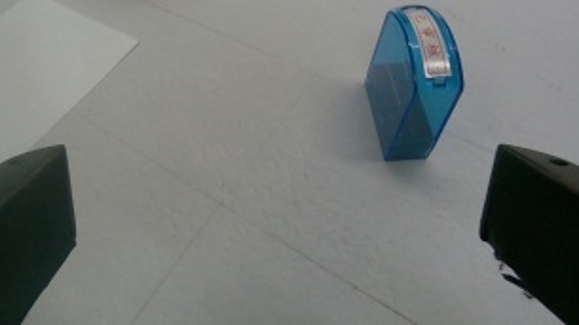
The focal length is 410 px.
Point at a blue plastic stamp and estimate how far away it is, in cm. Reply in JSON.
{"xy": [414, 82], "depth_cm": 15.8}
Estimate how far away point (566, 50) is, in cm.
22.7
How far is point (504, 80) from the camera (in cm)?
21.9
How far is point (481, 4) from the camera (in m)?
0.25
